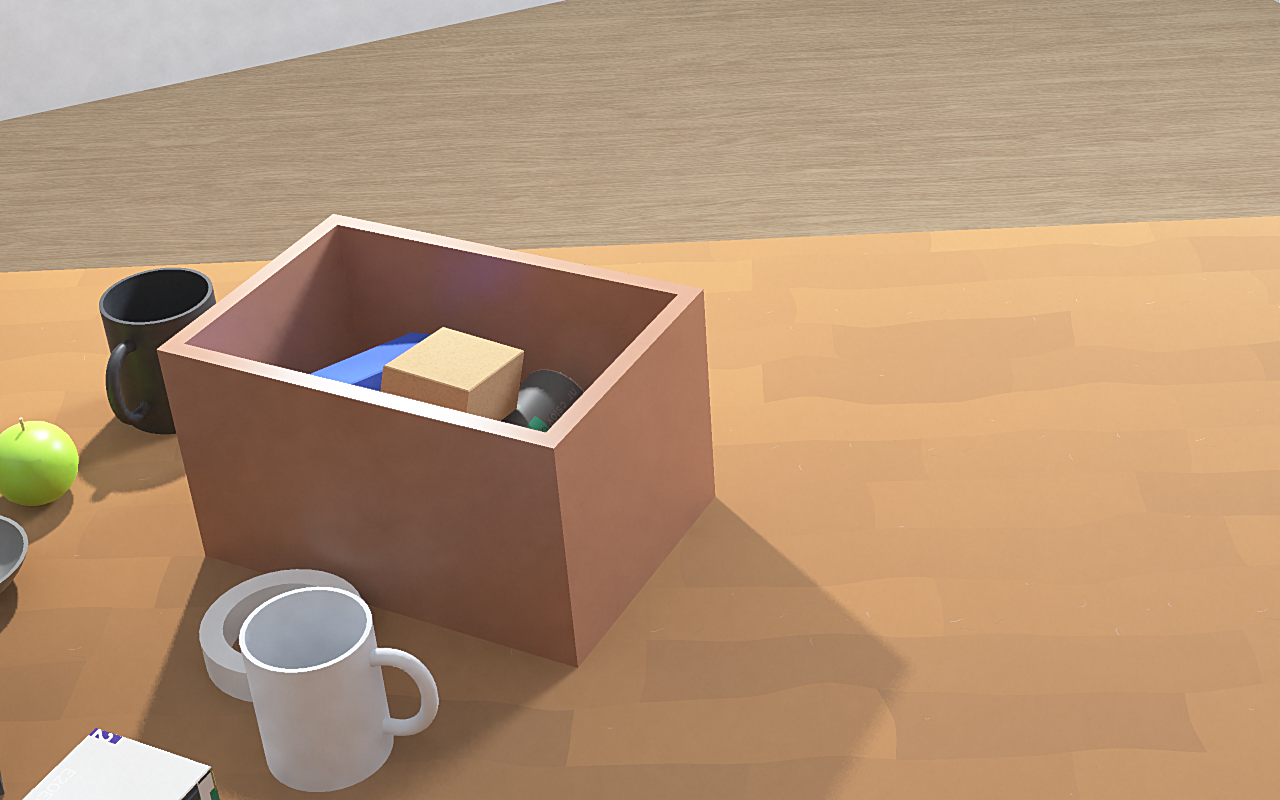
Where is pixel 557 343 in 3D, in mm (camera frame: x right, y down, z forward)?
(-58, -39, 1378)

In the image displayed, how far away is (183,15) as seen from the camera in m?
4.36

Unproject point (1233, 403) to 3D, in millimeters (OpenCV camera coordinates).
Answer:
(437, 3, 1454)

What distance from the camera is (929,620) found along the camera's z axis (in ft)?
4.17

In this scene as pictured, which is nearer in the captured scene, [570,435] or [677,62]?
[570,435]

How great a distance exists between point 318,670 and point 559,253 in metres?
0.66

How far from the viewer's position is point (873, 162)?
3.87m

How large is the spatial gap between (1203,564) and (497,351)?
1.595ft

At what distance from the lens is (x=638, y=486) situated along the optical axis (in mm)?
1281

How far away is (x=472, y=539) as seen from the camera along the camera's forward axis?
1240 millimetres

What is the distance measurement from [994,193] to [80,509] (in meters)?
2.58

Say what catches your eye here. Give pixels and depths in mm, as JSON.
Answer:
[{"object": "mug", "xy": [328, 701], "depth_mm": 1142}]

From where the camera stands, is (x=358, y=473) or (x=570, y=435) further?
(x=358, y=473)

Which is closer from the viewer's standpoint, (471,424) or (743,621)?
(471,424)

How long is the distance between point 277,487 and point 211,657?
0.401ft

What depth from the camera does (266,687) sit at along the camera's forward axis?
1140 millimetres

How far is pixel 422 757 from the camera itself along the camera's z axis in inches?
47.11

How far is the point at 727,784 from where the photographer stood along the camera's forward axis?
3.806 feet
